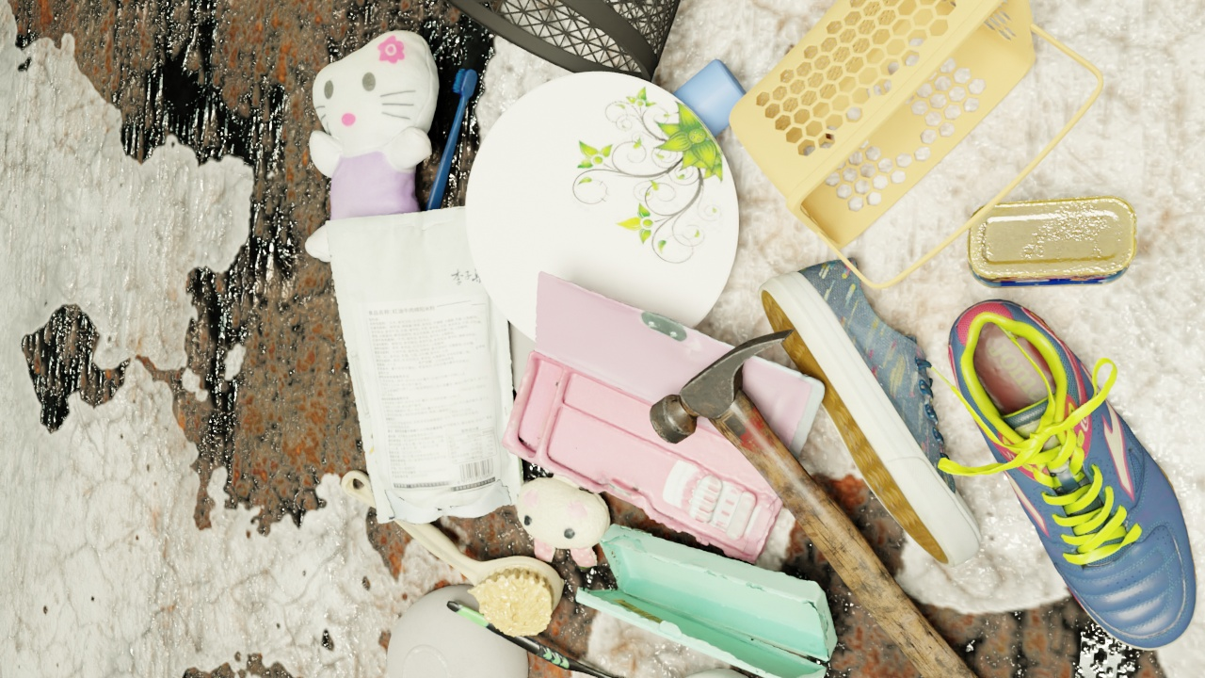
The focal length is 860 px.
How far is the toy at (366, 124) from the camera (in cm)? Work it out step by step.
Edge pixels: (382, 34), (371, 216)
Physical span across the line of sight ≈ 17.0 cm
Apparent span = √((382 - 371)² + (216 - 34)²) = 182 px
Depth = focal length × physical span / apparent span = 860 × 17.0 / 182 = 80.3 cm
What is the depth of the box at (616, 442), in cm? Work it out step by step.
Edge pixels: (534, 339), (801, 449)
Physical span across the line of sight ≈ 22.5 cm
Apparent span = √((801 - 534)² + (449 - 339)²) = 289 px
Depth = focal length × physical span / apparent span = 860 × 22.5 / 289 = 67.0 cm
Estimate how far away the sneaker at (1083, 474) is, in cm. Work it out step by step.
Edge pixels: (948, 342), (1195, 589)
Physical span across the line of sight ≈ 22.3 cm
Apparent span = √((1195 - 948)² + (589 - 342)²) = 349 px
Depth = focal length × physical span / apparent span = 860 × 22.3 / 349 = 55.0 cm
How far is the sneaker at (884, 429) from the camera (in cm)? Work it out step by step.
Edge pixels: (802, 270), (975, 554)
Physical span across the line of sight ≈ 23.4 cm
Apparent span = √((975 - 802)² + (554 - 270)²) = 333 px
Depth = focal length × physical span / apparent span = 860 × 23.4 / 333 = 60.4 cm
